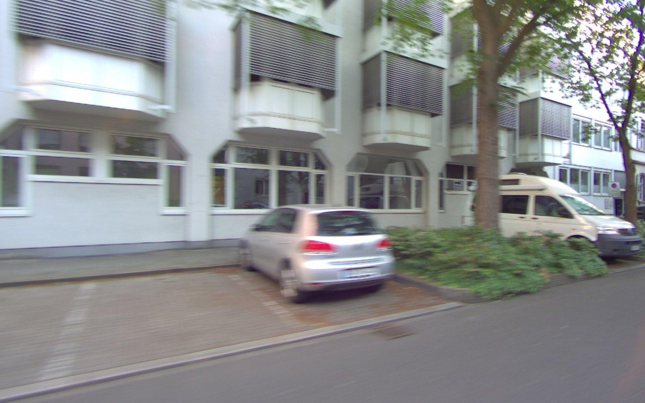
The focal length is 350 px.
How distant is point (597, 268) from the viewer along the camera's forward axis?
7575 mm

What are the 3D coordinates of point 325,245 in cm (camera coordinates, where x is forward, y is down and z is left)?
(513, 62, -4)

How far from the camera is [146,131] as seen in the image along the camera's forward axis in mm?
9449

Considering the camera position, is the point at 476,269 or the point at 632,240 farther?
the point at 632,240

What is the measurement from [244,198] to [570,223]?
15751 millimetres

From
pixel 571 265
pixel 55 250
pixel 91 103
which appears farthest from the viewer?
pixel 55 250

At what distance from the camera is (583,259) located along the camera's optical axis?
7607mm

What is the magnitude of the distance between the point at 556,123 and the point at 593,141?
293 inches

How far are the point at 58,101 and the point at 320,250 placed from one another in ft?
22.6

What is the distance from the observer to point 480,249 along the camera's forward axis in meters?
5.96

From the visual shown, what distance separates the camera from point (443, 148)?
14.8 meters

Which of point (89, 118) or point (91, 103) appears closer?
point (91, 103)

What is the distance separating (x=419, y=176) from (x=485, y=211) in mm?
7376

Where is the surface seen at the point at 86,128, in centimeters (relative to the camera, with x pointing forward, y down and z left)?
(884, -176, 595)

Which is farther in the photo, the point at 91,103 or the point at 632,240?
the point at 632,240

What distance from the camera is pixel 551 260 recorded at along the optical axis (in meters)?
7.17

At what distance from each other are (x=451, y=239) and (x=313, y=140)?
5.67m

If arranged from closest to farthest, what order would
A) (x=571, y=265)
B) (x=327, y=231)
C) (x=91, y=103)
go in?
(x=327, y=231), (x=571, y=265), (x=91, y=103)

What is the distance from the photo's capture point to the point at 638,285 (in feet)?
21.0

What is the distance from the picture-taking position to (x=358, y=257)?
5.28 meters

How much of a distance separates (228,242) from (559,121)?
56.1ft

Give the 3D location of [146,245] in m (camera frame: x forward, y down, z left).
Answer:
(9.47, 1.14, 4.77)

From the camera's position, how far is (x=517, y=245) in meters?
6.97
